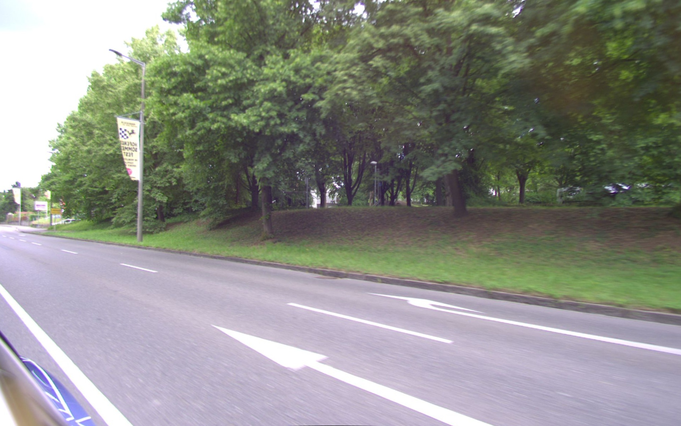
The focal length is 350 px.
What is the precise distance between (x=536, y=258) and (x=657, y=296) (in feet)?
13.5

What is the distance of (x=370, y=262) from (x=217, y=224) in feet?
52.3

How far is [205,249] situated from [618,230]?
15.6 m

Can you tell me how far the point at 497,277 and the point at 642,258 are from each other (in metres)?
3.82

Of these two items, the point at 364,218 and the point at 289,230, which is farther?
the point at 289,230

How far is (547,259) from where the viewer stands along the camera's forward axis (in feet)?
31.3

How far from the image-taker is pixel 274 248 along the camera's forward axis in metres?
15.0

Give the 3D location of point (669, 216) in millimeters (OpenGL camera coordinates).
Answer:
(9337, -124, -9893)

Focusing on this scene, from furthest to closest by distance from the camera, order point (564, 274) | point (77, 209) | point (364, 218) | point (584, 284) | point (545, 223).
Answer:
point (77, 209) > point (364, 218) > point (545, 223) > point (564, 274) > point (584, 284)

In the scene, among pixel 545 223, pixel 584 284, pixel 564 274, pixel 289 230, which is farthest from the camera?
pixel 289 230

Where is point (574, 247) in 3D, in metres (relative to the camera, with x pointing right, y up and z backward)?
(6.71, -0.97, -9.93)

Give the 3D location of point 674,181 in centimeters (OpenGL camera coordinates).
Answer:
(1862, 160, -1941)

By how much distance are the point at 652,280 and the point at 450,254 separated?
16.6ft

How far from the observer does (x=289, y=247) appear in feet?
50.6

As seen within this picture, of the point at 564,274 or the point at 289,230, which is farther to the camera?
the point at 289,230

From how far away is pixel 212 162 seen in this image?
62.5 feet

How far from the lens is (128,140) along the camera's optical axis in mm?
21929

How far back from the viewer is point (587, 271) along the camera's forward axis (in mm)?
7894

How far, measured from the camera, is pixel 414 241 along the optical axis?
43.3ft

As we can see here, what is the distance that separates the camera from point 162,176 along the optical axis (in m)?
26.5

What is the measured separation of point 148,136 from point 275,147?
16.4m

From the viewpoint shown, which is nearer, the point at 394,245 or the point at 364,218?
the point at 394,245

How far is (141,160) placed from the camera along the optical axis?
72.8ft
